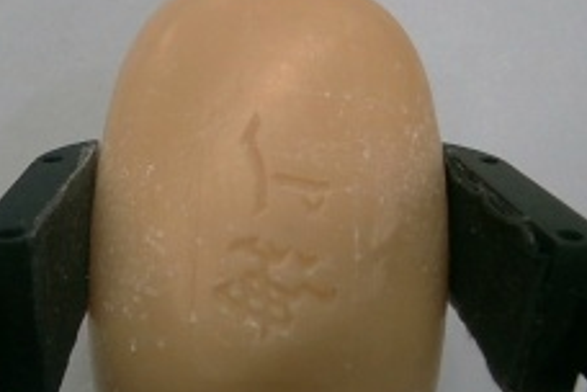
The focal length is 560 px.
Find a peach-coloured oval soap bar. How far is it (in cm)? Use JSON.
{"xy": [269, 274], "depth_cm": 8.1}
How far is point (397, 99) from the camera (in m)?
0.094
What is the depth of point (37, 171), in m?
0.092
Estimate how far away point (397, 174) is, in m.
0.089
